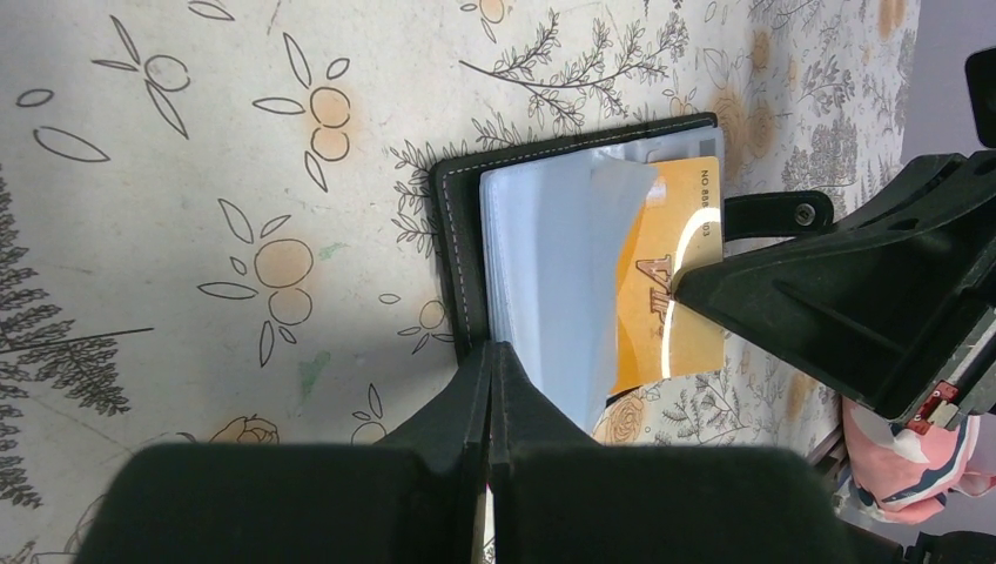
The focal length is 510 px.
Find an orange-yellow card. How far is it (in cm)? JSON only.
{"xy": [675, 235], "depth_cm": 18.8}
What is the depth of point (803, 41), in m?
0.289
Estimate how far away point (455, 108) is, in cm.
13.6
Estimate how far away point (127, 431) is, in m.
0.096
